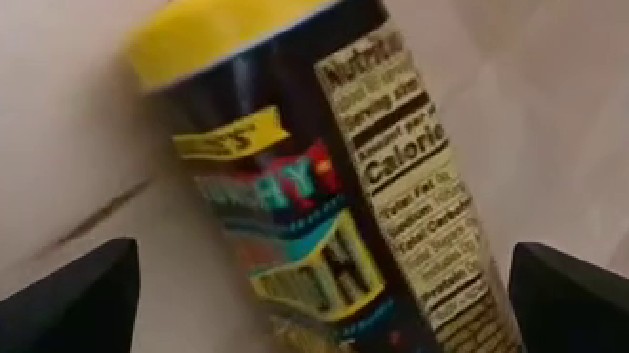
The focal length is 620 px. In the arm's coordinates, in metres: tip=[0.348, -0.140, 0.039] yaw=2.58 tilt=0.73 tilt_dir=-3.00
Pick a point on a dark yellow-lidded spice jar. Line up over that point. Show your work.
Dark yellow-lidded spice jar: at (353, 210)
Spot straight below the gripper: (308, 268)
Offset right in the picture: about 0.007 m
Offset up in the picture: about 0.010 m
Picture right, in the arm's axes = (cos(yaw), sin(yaw)) = (cos(2.58), sin(2.58)) = (-0.846, 0.533)
Picture up, in the arm's axes = (-sin(yaw), cos(yaw)) = (-0.533, -0.846)
Move = offset right * picture right + offset up * picture up = 0.007 * (-0.846, 0.533) + 0.010 * (-0.533, -0.846) = (-0.011, -0.005) m
New position = tip + move = (0.348, -0.140) + (-0.011, -0.005) = (0.337, -0.145) m
Length of the move = sqrt((-0.011)^2 + (-0.005)^2) = 0.012 m
Already lined up (within 0.02 m)? 0.012 < 0.02, so yes
